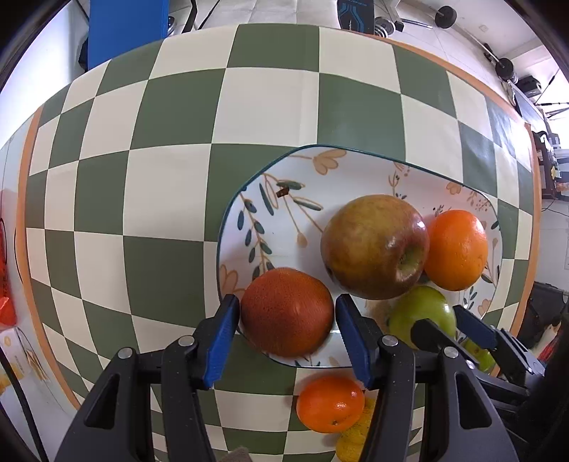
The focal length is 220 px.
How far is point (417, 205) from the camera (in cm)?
15.2
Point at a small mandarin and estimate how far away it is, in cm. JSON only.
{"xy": [331, 403], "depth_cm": 13.9}
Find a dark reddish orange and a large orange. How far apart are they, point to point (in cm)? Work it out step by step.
Dark reddish orange: at (288, 312), depth: about 10.4 cm
Large orange: at (455, 248), depth: about 11.7 cm
Difference across the image: about 11.9 cm
Depth difference = 11.7 - 10.4 = 1.3 cm
Total distance = sqrt(difference across the image^2 + depth difference^2) = sqrt(11.9^2 + 1.3^2) = 12.0 cm
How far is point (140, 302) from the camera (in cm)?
15.9
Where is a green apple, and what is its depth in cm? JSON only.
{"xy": [423, 312], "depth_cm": 13.3}
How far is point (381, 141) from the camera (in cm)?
15.4
